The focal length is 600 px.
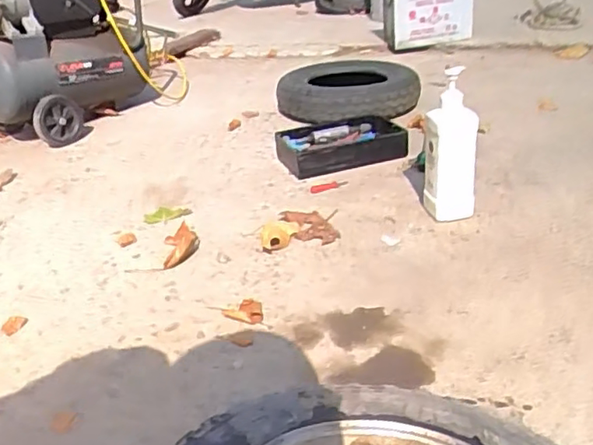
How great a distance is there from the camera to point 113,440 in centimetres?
75.9

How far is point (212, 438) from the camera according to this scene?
56.3cm

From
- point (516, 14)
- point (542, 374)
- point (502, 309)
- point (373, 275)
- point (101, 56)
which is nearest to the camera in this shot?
point (542, 374)

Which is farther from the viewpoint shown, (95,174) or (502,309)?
(95,174)

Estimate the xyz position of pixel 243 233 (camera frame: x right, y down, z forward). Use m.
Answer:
(-0.106, 0.022, 1.193)

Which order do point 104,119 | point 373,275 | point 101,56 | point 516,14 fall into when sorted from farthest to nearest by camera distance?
point 516,14 > point 104,119 > point 101,56 > point 373,275

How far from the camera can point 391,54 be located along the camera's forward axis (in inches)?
83.80

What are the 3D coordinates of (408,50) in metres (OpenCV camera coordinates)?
(0.394, -0.601, 2.110)

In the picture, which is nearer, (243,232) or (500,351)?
(500,351)

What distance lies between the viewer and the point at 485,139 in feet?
4.441

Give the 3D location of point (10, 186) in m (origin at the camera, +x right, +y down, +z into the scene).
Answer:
(-0.724, -0.092, 1.524)

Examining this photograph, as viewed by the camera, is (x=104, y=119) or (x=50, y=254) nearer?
(x=50, y=254)

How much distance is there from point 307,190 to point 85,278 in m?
0.499

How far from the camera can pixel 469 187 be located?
1.099 meters

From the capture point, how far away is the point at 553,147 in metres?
1.336

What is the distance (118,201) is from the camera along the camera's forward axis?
4.471ft

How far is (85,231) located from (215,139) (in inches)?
22.13

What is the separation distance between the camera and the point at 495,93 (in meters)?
1.640

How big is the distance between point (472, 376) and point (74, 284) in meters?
0.714

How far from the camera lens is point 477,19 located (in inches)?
85.44

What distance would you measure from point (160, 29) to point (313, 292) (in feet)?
7.015

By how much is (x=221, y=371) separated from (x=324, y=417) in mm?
287

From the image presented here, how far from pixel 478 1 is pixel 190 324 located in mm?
1820
